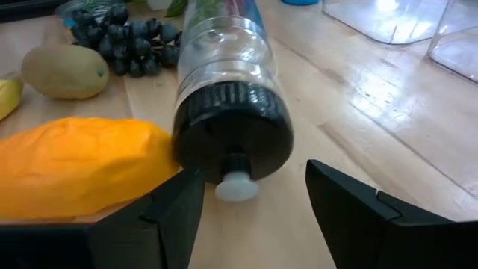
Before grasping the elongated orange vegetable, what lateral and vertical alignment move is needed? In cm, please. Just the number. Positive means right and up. -8, +0
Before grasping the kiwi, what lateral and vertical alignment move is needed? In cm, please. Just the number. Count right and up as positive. -15, +3
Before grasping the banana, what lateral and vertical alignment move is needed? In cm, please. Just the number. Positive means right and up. -21, +2
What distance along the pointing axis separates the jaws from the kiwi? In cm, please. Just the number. 11
